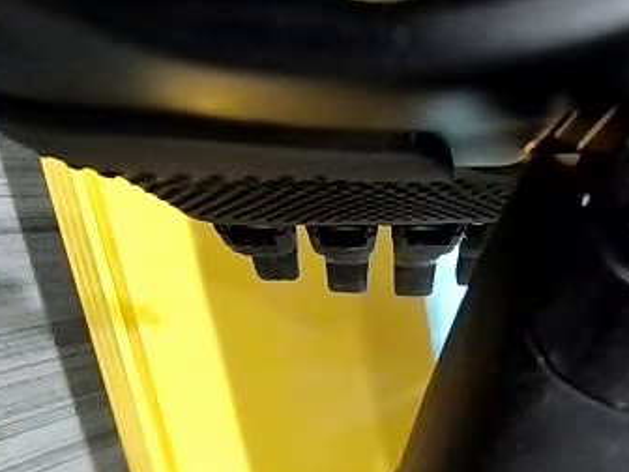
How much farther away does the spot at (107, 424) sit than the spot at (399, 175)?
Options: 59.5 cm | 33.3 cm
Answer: 59.5 cm
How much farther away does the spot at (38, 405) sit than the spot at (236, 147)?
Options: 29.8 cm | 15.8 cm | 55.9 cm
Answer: 55.9 cm
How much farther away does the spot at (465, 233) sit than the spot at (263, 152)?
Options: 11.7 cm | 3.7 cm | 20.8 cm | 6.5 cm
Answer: 6.5 cm
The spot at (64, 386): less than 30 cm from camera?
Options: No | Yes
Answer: No
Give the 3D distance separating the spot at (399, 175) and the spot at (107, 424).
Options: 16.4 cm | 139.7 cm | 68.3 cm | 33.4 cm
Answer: 68.3 cm
